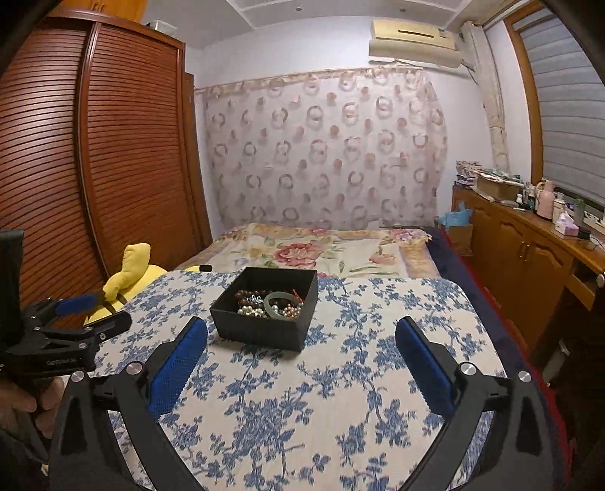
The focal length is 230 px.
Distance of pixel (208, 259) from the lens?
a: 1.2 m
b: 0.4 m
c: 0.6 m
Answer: a
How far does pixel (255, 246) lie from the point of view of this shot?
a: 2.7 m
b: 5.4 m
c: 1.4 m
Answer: c
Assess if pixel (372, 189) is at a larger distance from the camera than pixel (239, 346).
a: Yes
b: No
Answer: a
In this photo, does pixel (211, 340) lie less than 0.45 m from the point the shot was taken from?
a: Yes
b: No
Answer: a
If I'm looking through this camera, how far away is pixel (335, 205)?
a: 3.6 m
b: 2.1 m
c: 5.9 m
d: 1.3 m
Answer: b
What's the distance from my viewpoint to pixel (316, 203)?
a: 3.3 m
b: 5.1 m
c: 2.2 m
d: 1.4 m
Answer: c
